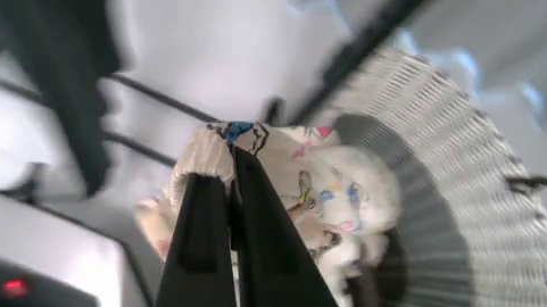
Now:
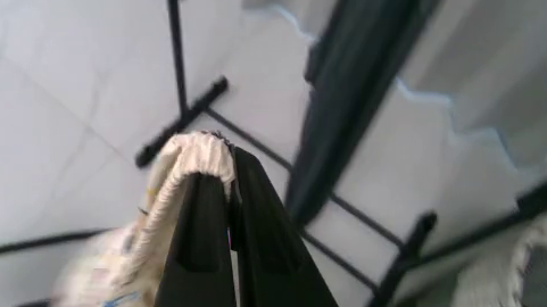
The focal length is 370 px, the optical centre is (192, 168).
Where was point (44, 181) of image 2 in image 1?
out of view
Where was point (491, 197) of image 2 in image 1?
hidden
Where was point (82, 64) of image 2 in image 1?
out of view
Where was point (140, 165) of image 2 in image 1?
out of view
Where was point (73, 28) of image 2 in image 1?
out of view
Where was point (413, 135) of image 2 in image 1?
[251, 15]
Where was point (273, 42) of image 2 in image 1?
out of view
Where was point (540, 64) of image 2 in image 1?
out of view
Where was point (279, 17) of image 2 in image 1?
out of view
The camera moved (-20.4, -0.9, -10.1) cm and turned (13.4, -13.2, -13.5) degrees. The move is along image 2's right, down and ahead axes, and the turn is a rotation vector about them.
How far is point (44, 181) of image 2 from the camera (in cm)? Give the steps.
Same point in image 1: out of view, so can't triangulate
Depth: about 106.8 cm
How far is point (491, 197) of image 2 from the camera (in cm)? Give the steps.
Same point in image 1: hidden, so can't triangulate
Depth: about 99.8 cm
